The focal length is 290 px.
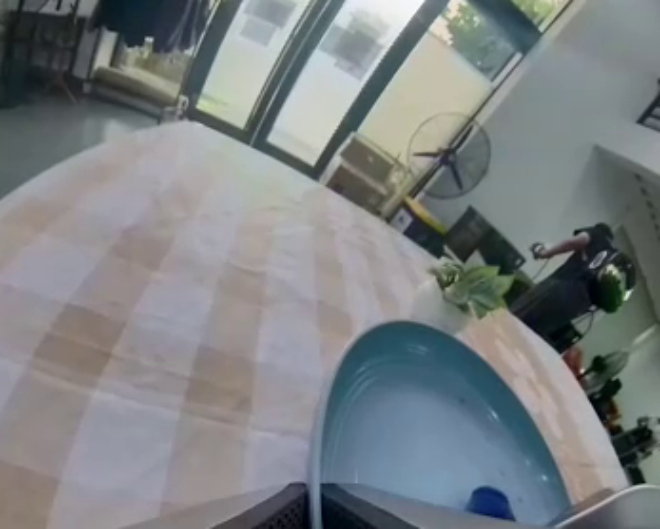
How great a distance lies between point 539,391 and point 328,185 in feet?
7.667

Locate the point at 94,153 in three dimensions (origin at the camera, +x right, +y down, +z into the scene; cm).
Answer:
(-19.5, -10.7, 20.6)

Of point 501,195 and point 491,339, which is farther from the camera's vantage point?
point 501,195

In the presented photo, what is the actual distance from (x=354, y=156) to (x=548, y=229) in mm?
2545

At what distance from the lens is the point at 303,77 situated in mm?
2777

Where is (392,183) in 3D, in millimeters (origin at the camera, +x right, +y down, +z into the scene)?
(584, -768, 2765)

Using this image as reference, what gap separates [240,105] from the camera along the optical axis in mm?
2892

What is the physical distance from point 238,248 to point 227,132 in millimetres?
3311

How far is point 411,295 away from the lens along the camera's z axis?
332 millimetres

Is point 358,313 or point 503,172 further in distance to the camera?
point 503,172

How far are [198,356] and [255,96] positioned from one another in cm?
333.1

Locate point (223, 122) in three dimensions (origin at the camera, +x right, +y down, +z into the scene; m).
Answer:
(-1.089, -1.554, 2.964)

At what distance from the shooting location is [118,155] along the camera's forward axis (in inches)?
8.78

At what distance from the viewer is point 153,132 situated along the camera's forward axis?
0.299 metres

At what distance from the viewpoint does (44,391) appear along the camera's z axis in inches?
2.85

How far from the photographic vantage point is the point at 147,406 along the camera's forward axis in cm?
9.2

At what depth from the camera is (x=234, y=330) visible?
0.496ft

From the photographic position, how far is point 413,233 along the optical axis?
260.0 cm

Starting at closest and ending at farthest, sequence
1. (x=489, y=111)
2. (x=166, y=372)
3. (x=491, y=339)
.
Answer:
1. (x=166, y=372)
2. (x=491, y=339)
3. (x=489, y=111)

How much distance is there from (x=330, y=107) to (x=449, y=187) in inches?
55.99

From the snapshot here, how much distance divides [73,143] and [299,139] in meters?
2.232

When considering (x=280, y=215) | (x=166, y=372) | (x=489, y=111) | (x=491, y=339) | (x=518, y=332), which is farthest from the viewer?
(x=489, y=111)
